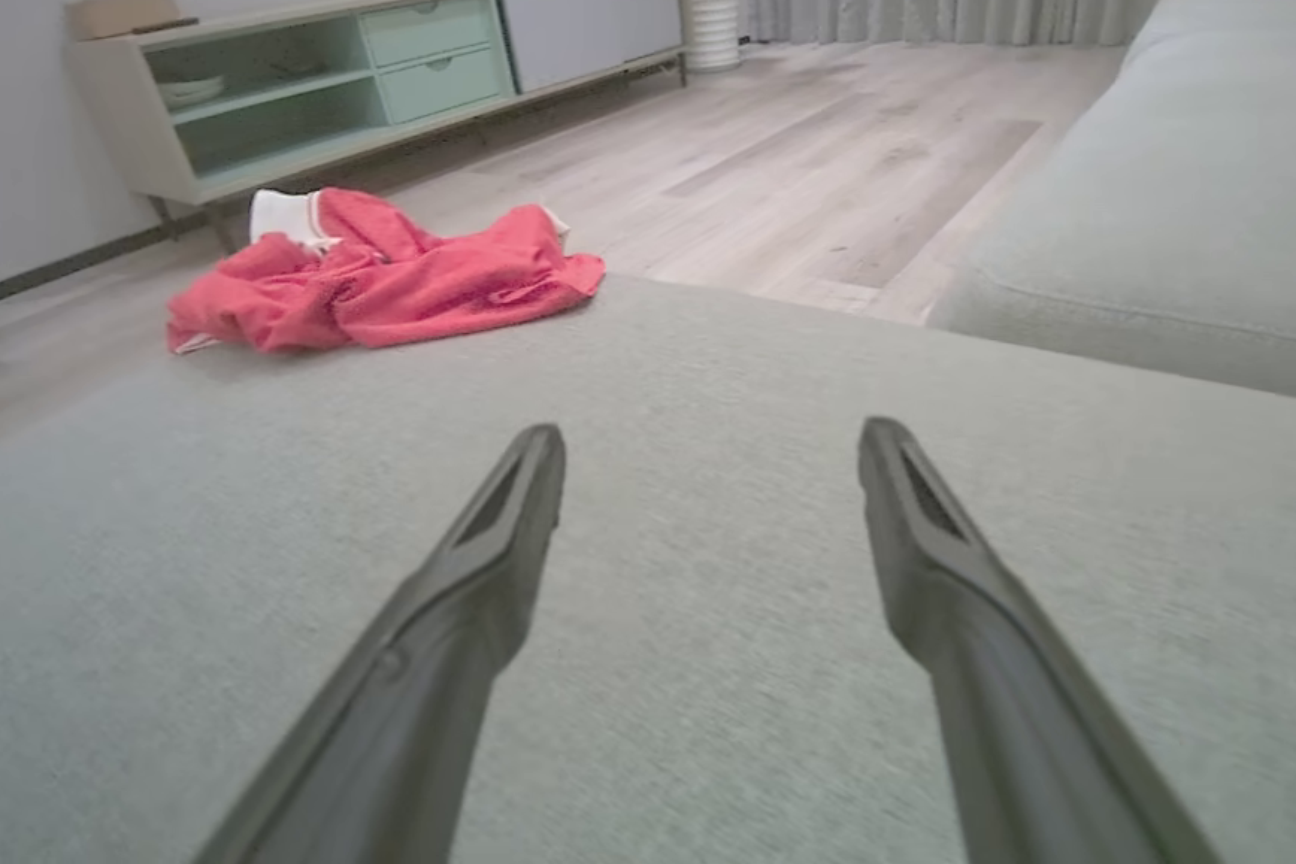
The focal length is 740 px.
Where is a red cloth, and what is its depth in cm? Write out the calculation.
Position in the image: (399, 287)
Edge pixels: (207, 273), (596, 258)
Span in pixels = √((596 - 207)² + (273 - 258)²) = 389 px
Physical span ≈ 26.2 cm
Distance = focal length · physical span / span in pixels = 740 · 26.2 / 389 = 49.8 cm
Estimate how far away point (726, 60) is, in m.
3.282
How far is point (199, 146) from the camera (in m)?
1.869
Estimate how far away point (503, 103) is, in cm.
230.5
